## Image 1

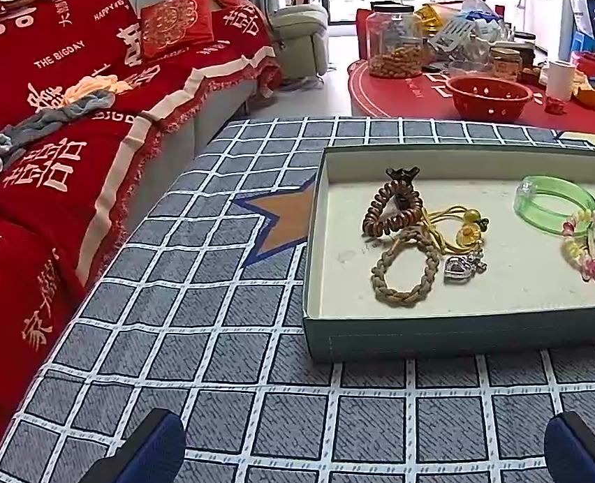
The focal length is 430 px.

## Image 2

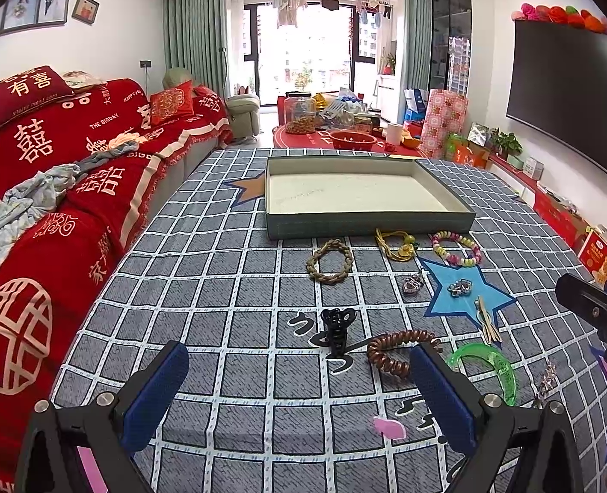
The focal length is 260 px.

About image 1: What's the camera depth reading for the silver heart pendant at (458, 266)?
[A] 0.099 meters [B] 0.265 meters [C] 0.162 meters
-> [B] 0.265 meters
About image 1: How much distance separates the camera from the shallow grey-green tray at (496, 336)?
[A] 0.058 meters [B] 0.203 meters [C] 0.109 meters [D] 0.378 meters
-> [B] 0.203 meters
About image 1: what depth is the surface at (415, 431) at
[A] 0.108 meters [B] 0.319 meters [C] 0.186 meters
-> [C] 0.186 meters
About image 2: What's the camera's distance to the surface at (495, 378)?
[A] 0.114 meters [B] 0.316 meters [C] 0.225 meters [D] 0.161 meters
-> [D] 0.161 meters
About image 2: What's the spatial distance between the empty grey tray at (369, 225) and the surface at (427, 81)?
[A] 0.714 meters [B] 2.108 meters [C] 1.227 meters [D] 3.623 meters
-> [D] 3.623 meters
